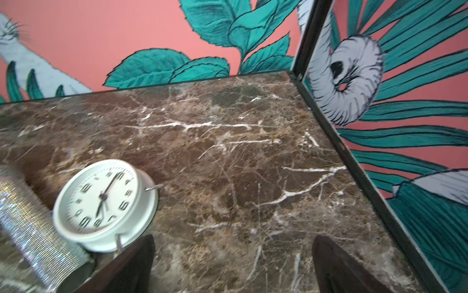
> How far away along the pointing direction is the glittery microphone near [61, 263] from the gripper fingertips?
2.2 inches
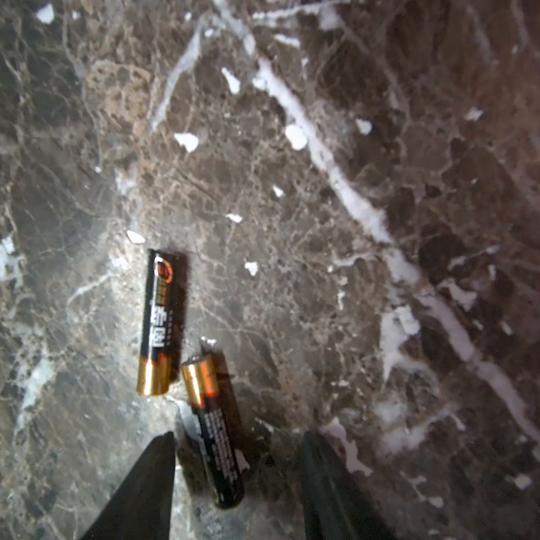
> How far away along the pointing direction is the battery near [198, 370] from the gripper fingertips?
0.4 inches
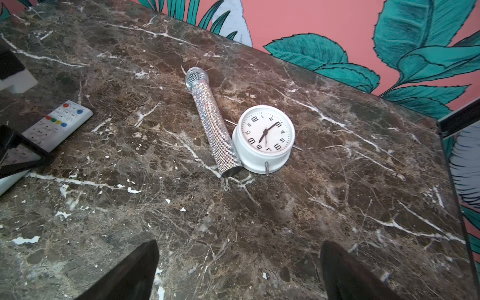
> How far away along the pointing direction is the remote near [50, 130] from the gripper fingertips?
8.4 inches
